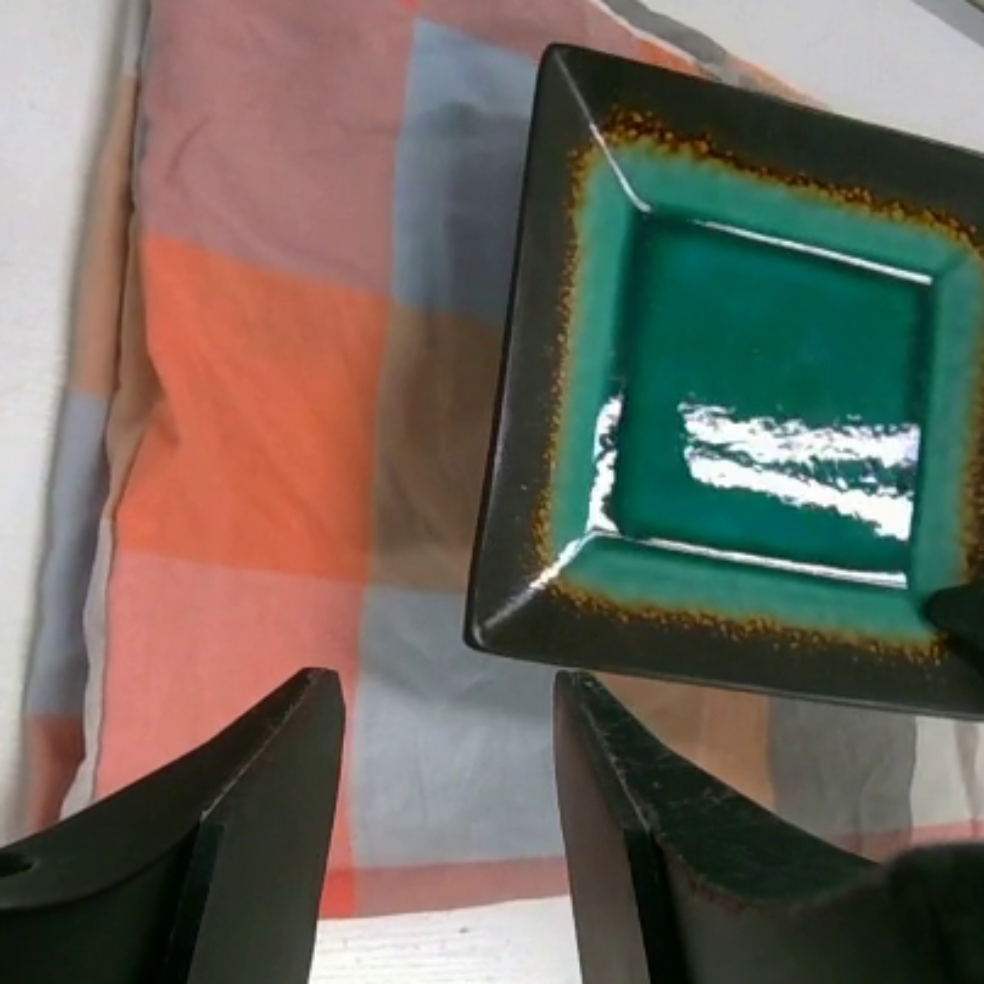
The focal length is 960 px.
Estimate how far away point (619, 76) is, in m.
0.316
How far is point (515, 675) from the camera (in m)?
0.378
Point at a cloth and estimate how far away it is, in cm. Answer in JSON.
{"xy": [295, 266], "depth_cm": 32.6}
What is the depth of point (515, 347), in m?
0.310
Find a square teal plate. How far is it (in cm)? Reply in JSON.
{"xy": [773, 429], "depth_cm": 33.4}
